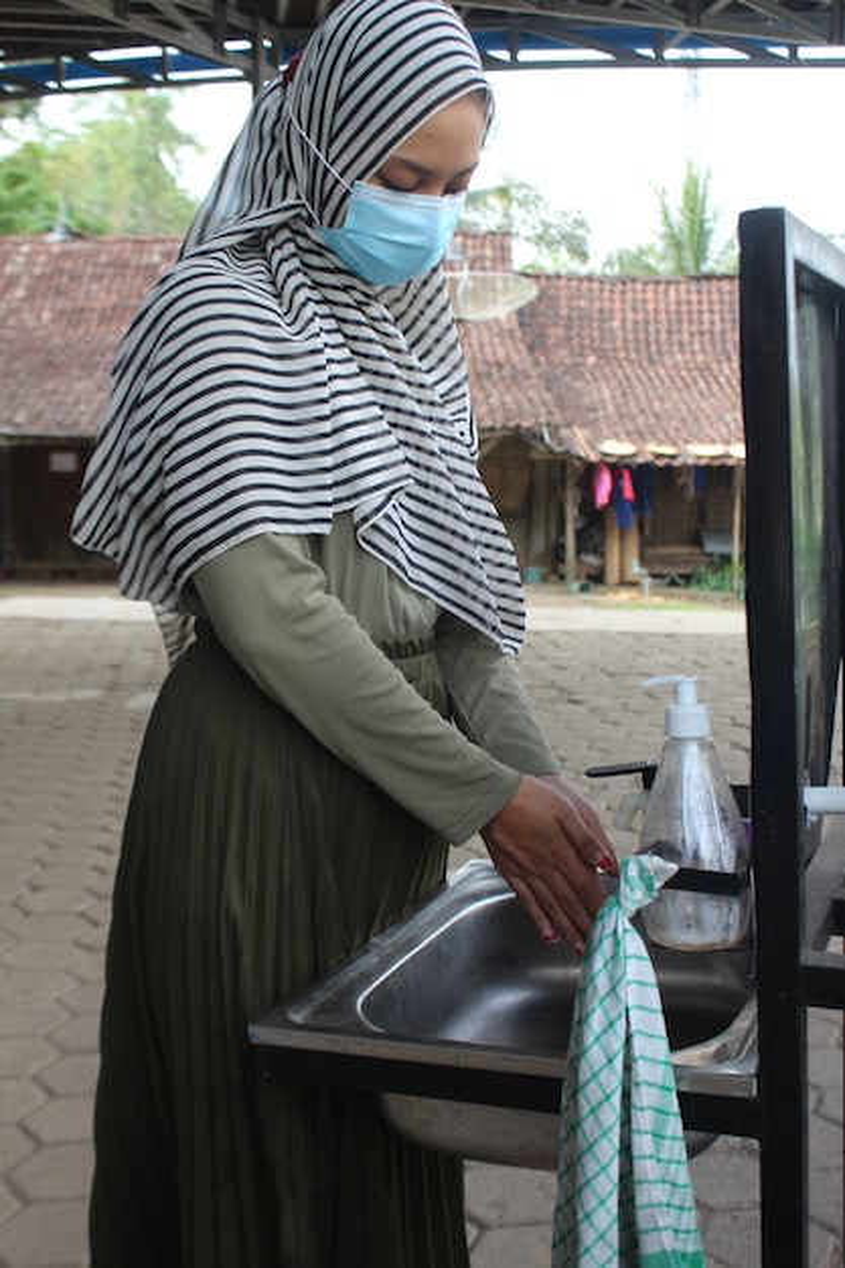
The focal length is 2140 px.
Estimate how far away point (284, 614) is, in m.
1.82
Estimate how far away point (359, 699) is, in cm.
183.9
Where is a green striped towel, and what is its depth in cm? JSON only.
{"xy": [621, 1102], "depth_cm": 163.8}
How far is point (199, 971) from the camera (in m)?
1.92
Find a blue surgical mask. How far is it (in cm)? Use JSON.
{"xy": [394, 233], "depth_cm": 195.4}
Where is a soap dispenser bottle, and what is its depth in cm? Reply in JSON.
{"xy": [696, 835], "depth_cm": 178.2}
